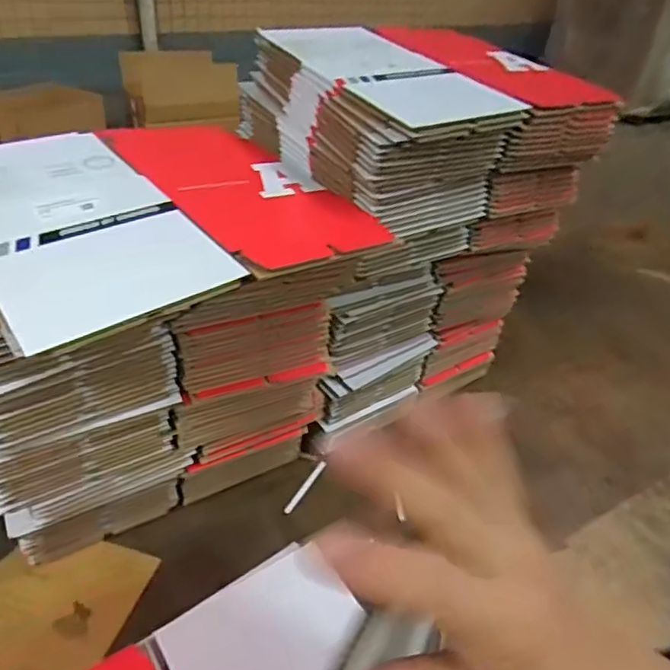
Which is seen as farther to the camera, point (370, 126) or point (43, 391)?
point (370, 126)

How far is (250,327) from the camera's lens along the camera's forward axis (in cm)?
56.4

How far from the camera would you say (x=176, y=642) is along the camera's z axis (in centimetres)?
49.2

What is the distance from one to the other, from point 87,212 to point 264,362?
0.722 ft

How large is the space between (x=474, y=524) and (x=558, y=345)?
0.923 m

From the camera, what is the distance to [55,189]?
1.738 feet

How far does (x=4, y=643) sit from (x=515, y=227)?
739mm

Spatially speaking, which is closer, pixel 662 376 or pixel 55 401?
pixel 55 401

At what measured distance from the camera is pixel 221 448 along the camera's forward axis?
0.657m

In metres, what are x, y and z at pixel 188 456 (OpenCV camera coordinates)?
(-0.163, 0.135, 0.632)

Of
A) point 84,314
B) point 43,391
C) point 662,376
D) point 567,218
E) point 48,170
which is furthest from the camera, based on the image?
point 567,218

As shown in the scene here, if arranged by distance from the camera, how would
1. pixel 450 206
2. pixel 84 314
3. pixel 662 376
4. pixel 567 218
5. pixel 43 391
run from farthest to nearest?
1. pixel 567 218
2. pixel 662 376
3. pixel 450 206
4. pixel 43 391
5. pixel 84 314

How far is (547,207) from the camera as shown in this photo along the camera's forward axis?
741 mm

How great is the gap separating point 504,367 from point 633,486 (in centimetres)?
34.2

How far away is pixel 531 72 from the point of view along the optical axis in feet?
2.457

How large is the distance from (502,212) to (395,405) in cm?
31.5

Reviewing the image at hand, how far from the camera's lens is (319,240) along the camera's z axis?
515 millimetres

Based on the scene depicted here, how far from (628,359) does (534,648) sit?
0.894 m

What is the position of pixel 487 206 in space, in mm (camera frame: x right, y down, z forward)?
(182, -153, 678)

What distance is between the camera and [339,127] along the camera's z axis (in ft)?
1.975

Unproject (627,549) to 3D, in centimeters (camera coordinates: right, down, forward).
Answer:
(36.3, 26.6, 70.5)

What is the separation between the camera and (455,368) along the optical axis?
884 millimetres
